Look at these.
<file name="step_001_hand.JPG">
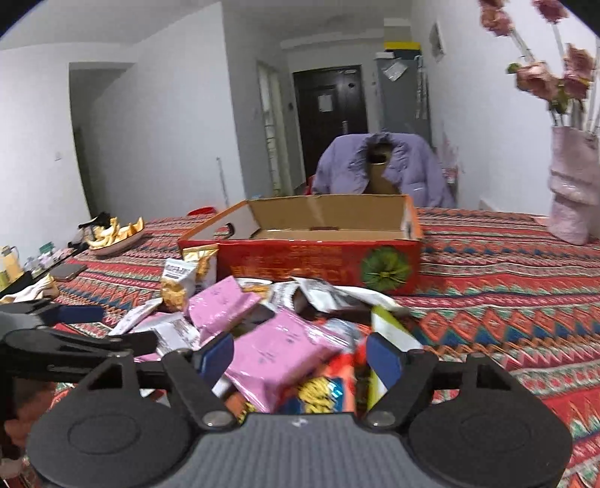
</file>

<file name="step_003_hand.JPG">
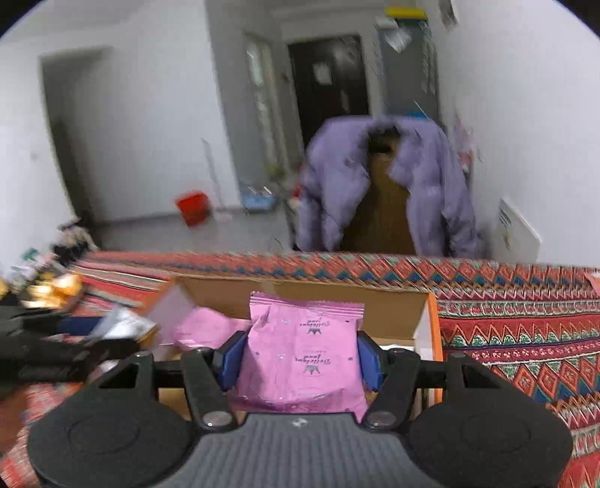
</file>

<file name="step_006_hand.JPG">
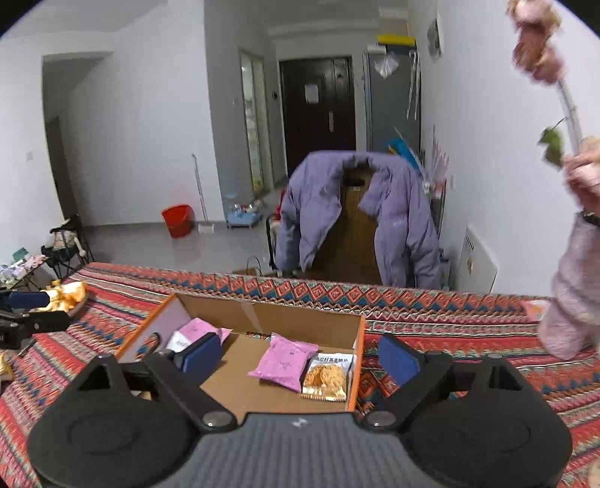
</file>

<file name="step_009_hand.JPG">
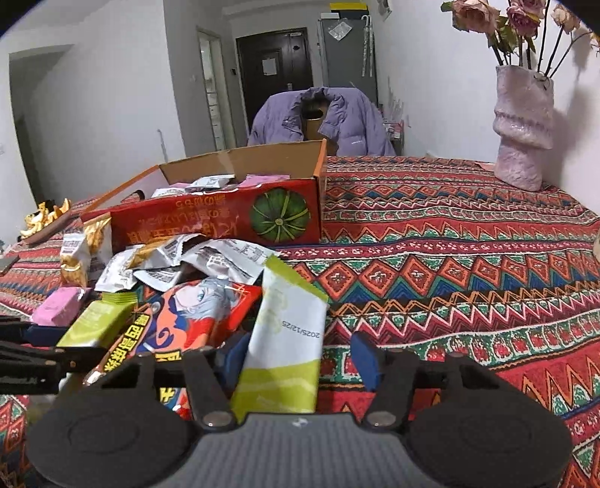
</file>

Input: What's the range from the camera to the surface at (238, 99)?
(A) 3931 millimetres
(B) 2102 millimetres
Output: (A)
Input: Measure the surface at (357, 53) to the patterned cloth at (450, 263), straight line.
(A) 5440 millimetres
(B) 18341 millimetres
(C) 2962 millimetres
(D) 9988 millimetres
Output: (C)
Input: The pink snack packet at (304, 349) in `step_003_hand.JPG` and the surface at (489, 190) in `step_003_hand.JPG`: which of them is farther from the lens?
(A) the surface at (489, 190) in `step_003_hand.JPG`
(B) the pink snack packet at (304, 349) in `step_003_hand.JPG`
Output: (A)
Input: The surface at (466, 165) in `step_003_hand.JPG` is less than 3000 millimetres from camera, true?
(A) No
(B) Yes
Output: (B)
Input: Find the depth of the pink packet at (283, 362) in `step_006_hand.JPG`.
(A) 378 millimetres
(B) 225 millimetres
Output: (A)
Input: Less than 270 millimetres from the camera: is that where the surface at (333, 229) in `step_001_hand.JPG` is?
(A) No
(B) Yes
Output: (A)
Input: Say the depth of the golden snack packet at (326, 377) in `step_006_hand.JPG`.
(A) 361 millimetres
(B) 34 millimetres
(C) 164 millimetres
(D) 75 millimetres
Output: (A)
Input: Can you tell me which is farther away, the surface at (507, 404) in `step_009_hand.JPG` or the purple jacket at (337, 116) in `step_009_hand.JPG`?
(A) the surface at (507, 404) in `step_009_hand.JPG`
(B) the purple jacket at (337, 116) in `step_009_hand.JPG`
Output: (B)
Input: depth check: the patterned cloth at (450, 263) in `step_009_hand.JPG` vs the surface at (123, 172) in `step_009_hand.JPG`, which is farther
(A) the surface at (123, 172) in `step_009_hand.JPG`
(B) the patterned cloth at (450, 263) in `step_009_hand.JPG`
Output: (A)
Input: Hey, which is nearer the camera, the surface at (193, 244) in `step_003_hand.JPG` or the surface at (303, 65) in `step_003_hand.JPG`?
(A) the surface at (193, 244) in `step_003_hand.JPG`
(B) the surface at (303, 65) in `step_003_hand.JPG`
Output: (A)
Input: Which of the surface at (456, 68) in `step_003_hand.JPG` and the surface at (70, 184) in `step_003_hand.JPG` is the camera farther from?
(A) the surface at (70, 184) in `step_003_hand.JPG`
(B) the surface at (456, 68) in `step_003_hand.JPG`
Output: (A)
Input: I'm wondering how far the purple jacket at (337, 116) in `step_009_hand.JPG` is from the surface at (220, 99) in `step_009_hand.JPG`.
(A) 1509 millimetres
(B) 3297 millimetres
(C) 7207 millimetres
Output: (B)
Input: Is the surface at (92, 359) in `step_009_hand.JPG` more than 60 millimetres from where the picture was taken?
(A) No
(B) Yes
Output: (B)
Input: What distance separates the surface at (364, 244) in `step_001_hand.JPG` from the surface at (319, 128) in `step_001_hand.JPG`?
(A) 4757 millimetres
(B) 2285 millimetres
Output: (A)
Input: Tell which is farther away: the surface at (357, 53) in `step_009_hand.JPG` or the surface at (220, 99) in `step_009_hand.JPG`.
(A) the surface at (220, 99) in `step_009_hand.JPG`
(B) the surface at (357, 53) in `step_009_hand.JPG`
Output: (A)
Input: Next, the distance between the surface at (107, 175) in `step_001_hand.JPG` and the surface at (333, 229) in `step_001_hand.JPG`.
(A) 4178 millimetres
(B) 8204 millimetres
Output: (A)
